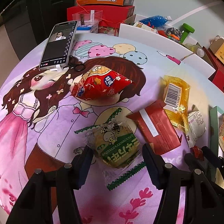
Say the depth of the point at x=139, y=112. about 5.6 inches
Say the depth of the red bag seen at x=103, y=85. about 5.5 inches
Which is farther away in this picture, the red flat pack seen at x=154, y=127 or the phone seen at x=58, y=45? the phone
